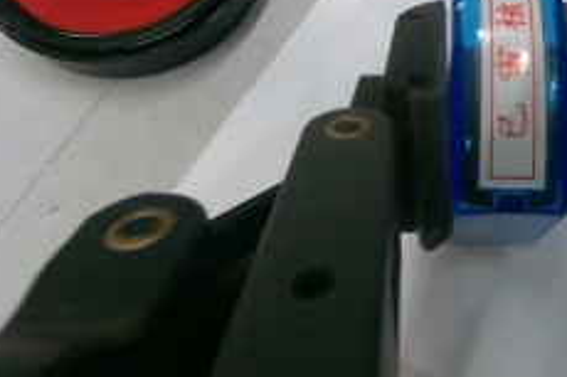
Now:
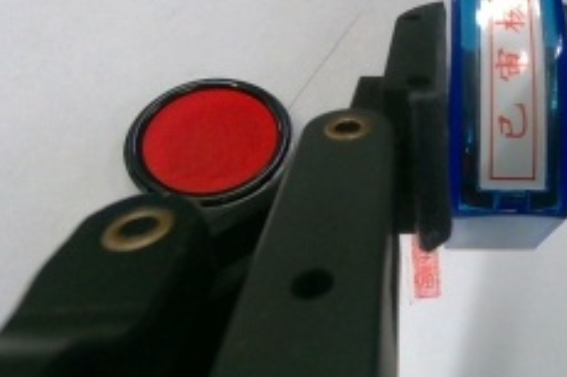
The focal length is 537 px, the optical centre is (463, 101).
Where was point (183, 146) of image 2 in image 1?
out of view
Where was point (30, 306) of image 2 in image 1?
on the gripper
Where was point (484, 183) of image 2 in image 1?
moved
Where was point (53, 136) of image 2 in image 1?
out of view
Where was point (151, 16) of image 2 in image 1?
out of view
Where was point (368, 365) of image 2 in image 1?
on the gripper
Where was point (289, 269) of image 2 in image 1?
on the gripper
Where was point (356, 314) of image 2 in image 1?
on the gripper
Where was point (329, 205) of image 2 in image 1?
on the gripper
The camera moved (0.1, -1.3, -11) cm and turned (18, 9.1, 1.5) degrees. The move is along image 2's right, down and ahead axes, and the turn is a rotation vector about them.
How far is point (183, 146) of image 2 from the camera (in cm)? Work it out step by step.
Same point in image 1: out of view, so can't triangulate
Estimated depth: about 23.2 cm
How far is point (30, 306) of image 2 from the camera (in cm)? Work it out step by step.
Same point in image 1: it moves with the camera, so can't triangulate
Estimated depth: about 5.0 cm
